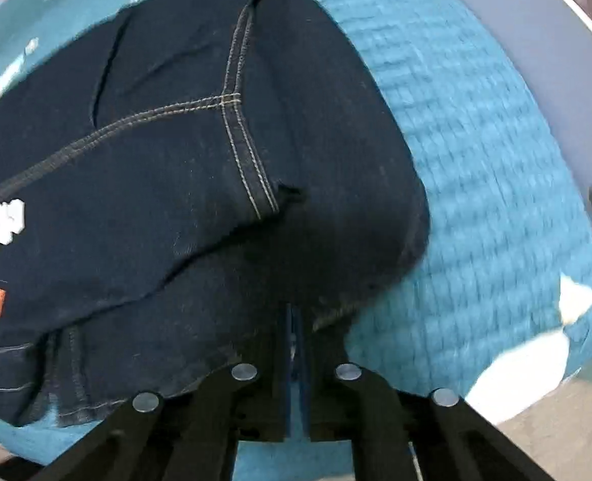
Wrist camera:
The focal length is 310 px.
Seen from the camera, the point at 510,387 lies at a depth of 4.9 in.
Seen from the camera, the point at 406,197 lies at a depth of 5.5 in.
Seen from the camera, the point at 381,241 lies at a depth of 5.5 in.
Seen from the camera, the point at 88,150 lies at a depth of 6.1 in.
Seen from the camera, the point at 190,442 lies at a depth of 2.0 in.
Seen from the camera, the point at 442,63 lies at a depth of 6.8 in.
